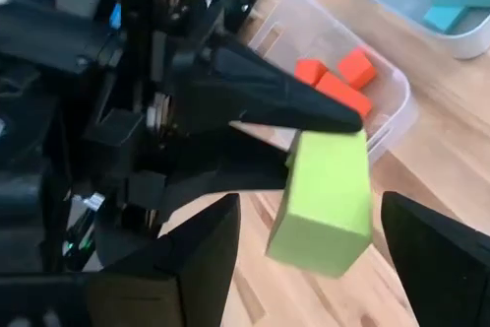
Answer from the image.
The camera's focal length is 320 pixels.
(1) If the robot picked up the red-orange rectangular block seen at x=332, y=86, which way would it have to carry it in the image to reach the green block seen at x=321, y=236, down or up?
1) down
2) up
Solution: 1)
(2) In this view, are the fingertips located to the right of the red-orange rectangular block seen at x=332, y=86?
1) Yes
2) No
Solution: 2)
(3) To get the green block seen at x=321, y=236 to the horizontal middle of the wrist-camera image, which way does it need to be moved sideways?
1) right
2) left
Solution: 2)
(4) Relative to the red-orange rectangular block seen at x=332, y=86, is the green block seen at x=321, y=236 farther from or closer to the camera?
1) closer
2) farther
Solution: 1)
